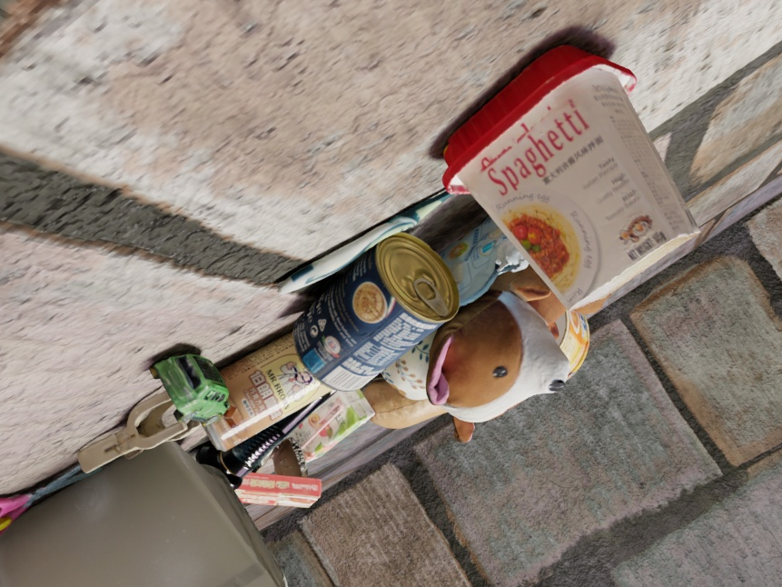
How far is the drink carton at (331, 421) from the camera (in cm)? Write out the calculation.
Opposite edges: (297, 447), (365, 397)
Physical size ~ 11.4 cm
Size in pixels = sqrt((365 - 297)**2 + (447 - 397)**2) = 84 px
Focal length ~ 830 px
Distance from the camera = focal length * physical size / size in pixels = 830 * 11.4 / 84 = 112.6 cm
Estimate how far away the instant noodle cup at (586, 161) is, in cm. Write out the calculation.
Opposite edges: (502, 89), (655, 263)
Physical size ~ 13.9 cm
Size in pixels = sqrt((655 - 502)**2 + (263 - 89)**2) = 232 px
Distance from the camera = focal length * physical size / size in pixels = 830 * 13.9 / 232 = 49.7 cm
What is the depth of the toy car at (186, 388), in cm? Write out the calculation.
Opposite edges: (176, 355), (213, 421)
Physical size ~ 5.2 cm
Size in pixels = sqrt((213 - 176)**2 + (421 - 355)**2) = 76 px
Distance from the camera = focal length * physical size / size in pixels = 830 * 5.2 / 76 = 56.8 cm
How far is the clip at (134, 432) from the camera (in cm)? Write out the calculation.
Opposite edges: (81, 469), (198, 422)
Physical size ~ 9.6 cm
Size in pixels = sqrt((198 - 81)**2 + (469 - 422)**2) = 126 px
Distance from the camera = focal length * physical size / size in pixels = 830 * 9.6 / 126 = 63.2 cm
